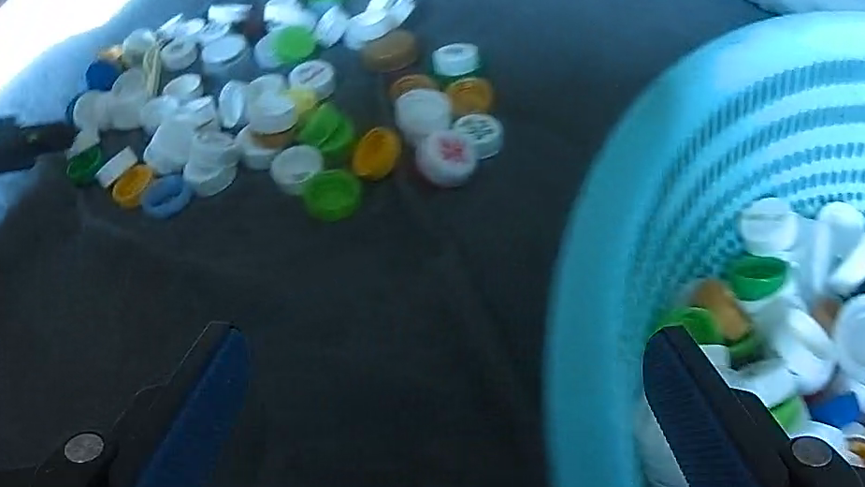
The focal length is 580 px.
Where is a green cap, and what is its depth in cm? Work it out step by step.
Pixel: (331, 196)
Endpoints: (303, 195), (361, 195)
Size in pixels = 361 - 303 = 58 px
Physical size: about 3.3 cm
Distance = focal length * physical size / size in pixels = 580 * 3.3 / 58 = 33.0 cm
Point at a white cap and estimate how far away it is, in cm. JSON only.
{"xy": [300, 162], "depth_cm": 32.6}
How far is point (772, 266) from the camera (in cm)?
23.6
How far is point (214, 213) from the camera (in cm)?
31.4
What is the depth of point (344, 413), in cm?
23.7
